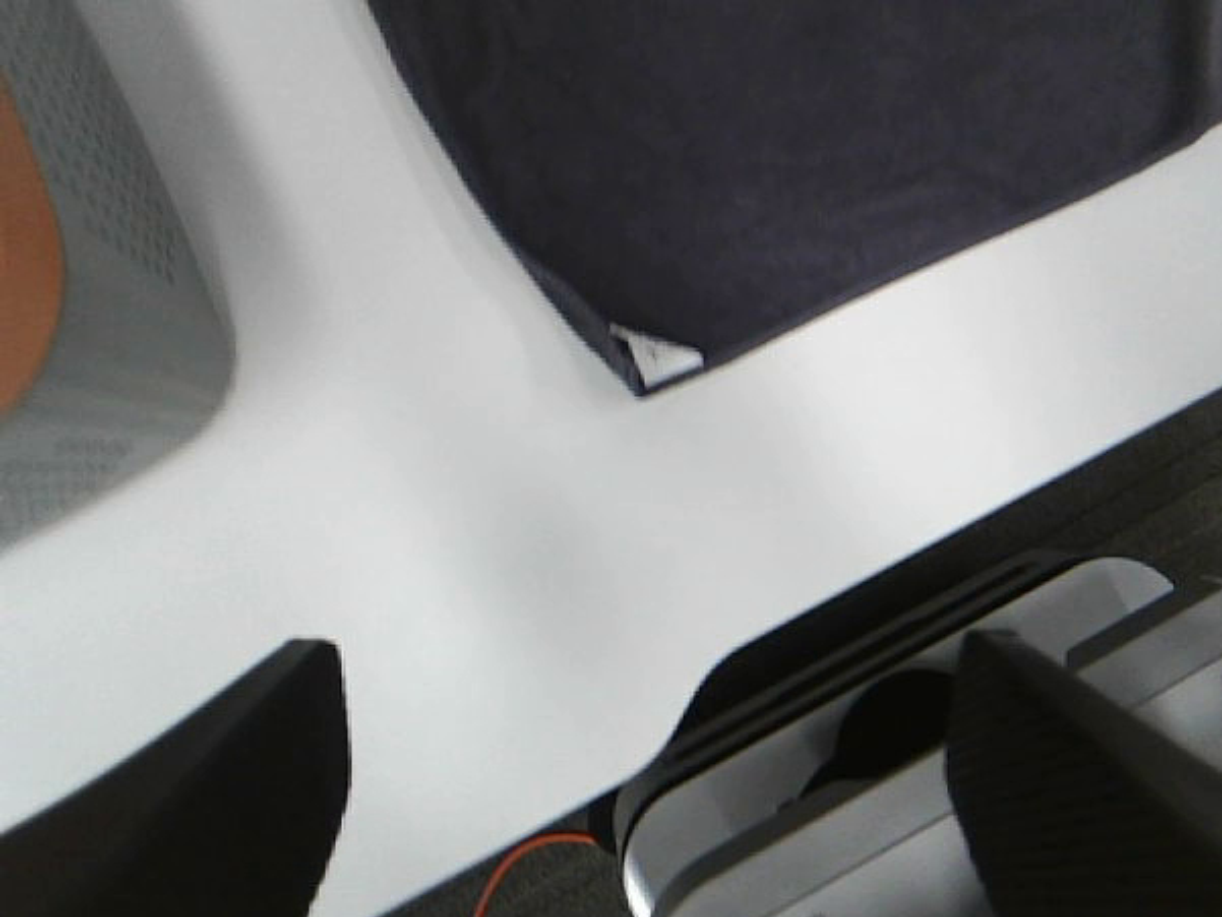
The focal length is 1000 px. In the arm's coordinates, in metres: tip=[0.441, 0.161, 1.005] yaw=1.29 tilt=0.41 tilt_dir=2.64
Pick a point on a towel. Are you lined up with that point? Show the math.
Towel: pixel (816, 141)
Going straight down, the gripper lands at: (566, 546)
Offset right in the picture ~ 0.099 m
Offset up in the picture ~ 0.166 m
Picture right, in the arm's axes = (cos(yaw), sin(yaw)) = (cos(1.29), sin(1.29)) = (0.277, 0.961)
Picture up, in the arm's axes = (-sin(yaw), cos(yaw)) = (-0.961, 0.277)
Move = offset right * picture right + offset up * picture up = 0.099 * (0.277, 0.961) + 0.166 * (-0.961, 0.277) = (-0.132, 0.141) m
New position = tip + move = (0.441, 0.161) + (-0.132, 0.141) = (0.309, 0.302) m
Distance to move = sqrt((-0.132)**2 + 0.141**2) = 0.193 m
Lined up (within 0.02 m)? 0.193 >= 0.02, so no
